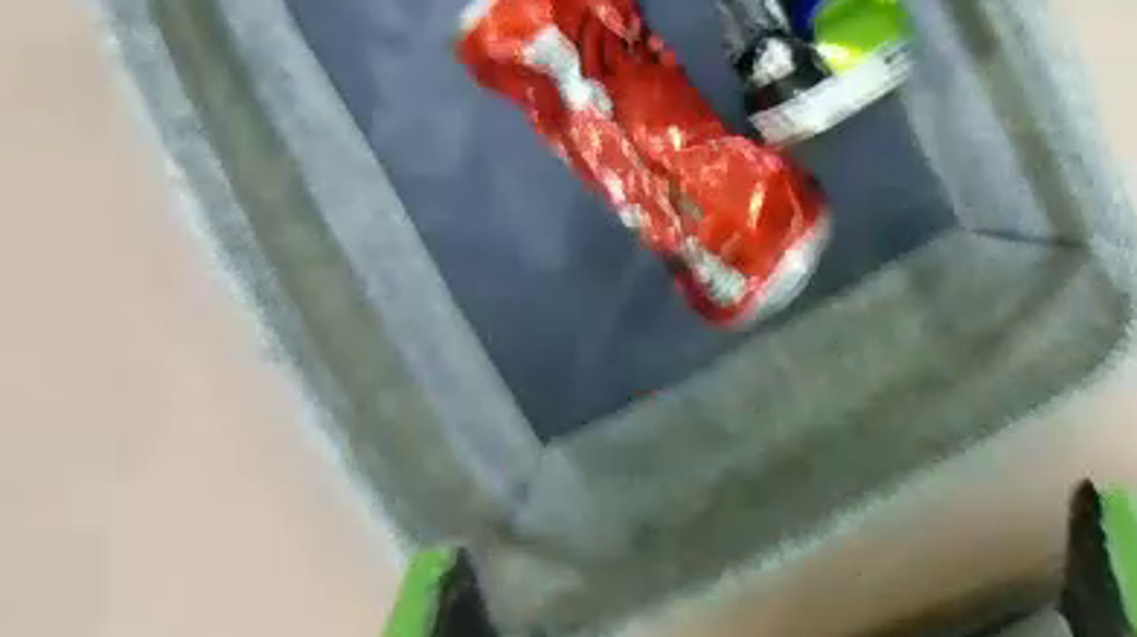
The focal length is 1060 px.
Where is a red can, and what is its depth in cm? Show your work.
Pixel: (638, 126)
Edges: (590, 187), (693, 89)
Apparent size = √((693 - 590)² + (187 - 89)²) = 142 px
Actual size ≈ 4.2 cm
Distance = focal length · actual size / apparent size = 1060 · 4.2 / 142 = 31.4 cm
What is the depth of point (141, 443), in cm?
35.7
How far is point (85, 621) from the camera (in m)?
0.37
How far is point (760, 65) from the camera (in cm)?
29.2
